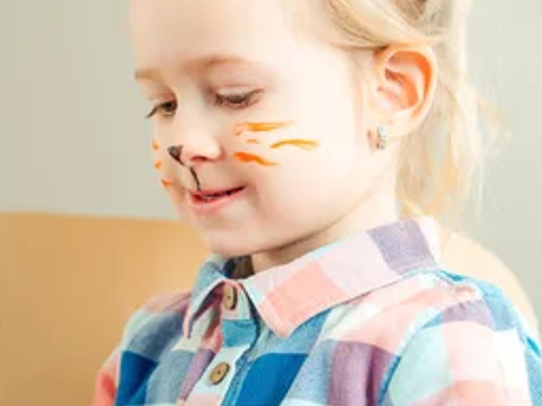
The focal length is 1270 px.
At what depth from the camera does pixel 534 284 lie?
102 inches

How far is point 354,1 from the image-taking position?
1.71 feet

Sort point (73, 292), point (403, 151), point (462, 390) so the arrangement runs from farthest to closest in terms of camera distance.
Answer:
point (73, 292) > point (403, 151) > point (462, 390)

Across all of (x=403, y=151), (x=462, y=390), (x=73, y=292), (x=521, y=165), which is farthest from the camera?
(x=521, y=165)

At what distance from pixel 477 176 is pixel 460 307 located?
168 millimetres

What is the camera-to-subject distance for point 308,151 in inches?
20.1

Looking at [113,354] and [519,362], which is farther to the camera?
[113,354]

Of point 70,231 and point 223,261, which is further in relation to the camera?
point 70,231

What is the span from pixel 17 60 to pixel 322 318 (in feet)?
6.35

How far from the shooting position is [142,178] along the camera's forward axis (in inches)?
95.0

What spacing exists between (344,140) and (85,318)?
10.4 inches

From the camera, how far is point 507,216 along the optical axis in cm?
256

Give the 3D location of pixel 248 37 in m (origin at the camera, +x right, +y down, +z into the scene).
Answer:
(-0.01, -0.06, 0.50)

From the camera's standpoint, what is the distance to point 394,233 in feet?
1.80

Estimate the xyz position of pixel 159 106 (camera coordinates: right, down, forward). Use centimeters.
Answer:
(-5, -4, 53)

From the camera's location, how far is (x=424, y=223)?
1.84 ft

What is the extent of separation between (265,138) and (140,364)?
171 mm

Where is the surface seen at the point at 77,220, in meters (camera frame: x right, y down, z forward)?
(-0.11, 0.01, 0.75)

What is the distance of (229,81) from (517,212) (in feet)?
7.05

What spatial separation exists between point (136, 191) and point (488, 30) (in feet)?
5.70

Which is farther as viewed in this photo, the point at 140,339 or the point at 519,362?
the point at 140,339

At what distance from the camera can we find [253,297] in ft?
1.77

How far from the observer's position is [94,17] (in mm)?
2314
